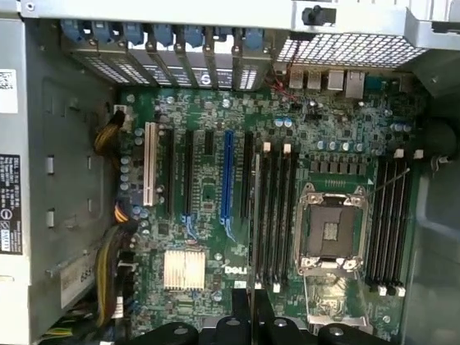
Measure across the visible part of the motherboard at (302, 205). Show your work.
Physical size: about 31.4 cm
Opposite edges: (117, 202), (413, 207)
Apparent size = sqrt((413 - 117)^2 + (207 - 202)^2) = 296 px
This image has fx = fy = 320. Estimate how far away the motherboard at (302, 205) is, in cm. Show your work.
Distance from the camera = focal length * physical size / apparent size = 320 * 31.4 / 296 = 33.9 cm
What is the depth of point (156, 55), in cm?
23.8
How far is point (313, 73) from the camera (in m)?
0.317
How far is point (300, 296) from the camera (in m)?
0.362
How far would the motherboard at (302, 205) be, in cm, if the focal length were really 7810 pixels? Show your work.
Distance from the camera = focal length * physical size / apparent size = 7810 * 31.4 / 296 = 828.5 cm
